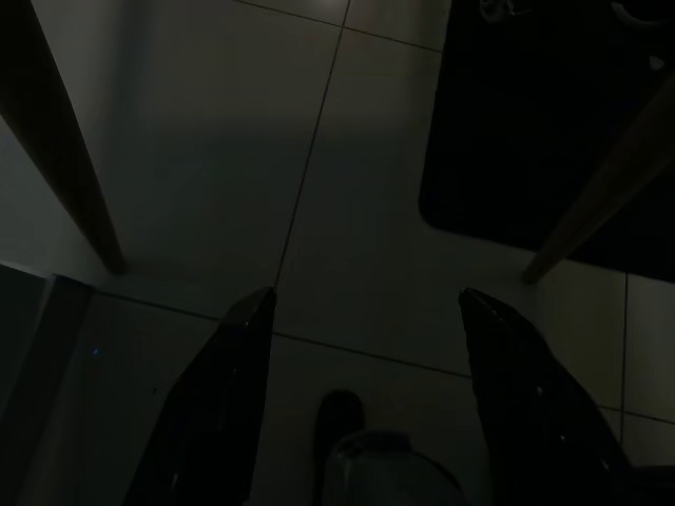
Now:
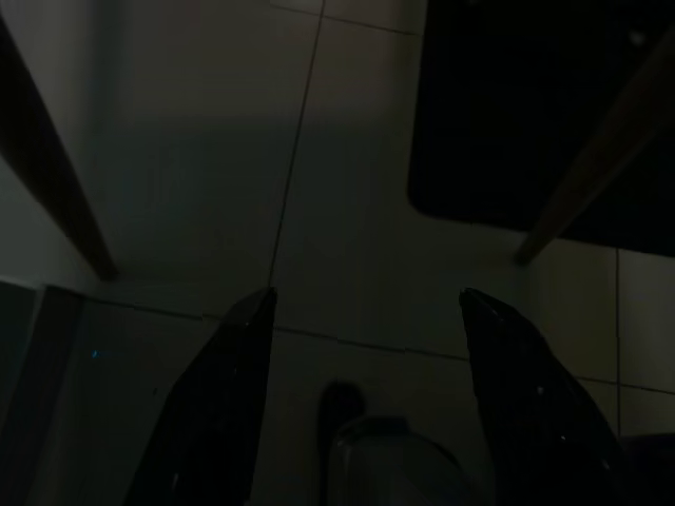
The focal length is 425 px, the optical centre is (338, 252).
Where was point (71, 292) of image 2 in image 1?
[80, 284]
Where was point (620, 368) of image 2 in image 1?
[625, 395]
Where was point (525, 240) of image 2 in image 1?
[534, 260]
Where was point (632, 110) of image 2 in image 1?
[647, 134]
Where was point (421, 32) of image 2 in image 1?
[440, 47]
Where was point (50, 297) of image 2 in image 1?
[59, 287]
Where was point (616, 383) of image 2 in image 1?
[620, 410]
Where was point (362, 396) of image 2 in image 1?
[361, 406]
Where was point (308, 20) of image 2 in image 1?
[329, 31]
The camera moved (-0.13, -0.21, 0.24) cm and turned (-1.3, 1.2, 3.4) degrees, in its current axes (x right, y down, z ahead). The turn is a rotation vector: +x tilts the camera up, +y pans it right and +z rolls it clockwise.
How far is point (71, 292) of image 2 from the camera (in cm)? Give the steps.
Same point in image 1: (80, 284)
Lens distortion: small
With the camera's turn undone = (80, 284) rotated by (1.3, -1.2, -3.4) degrees = (70, 290)
Disparity in y = 290 - 292 = -2 px, too small to triangulate
Estimated depth ~ 62.6 cm
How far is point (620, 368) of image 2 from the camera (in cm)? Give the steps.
Same point in image 1: (625, 395)
Lens distortion: small
With the camera's turn undone = (625, 395) rotated by (1.3, -1.2, -3.4) degrees = (618, 366)
Disparity in x = 618 - 620 = -2 px, too small to triangulate
Estimated depth ~ 69.0 cm
